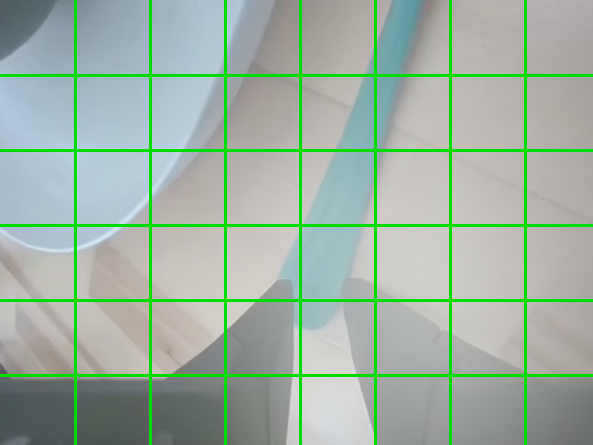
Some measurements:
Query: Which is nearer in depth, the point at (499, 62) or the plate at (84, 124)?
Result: point at (499, 62)
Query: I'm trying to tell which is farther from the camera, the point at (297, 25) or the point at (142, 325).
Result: point at (142, 325)
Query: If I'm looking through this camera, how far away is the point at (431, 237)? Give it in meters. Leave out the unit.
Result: 0.094
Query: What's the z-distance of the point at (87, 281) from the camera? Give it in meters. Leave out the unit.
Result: 0.183
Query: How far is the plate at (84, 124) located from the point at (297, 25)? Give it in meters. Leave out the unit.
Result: 0.097
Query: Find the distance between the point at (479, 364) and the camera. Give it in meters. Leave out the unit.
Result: 0.063
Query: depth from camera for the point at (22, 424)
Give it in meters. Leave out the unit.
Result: 0.035
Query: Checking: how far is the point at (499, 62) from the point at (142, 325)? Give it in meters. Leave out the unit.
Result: 0.154
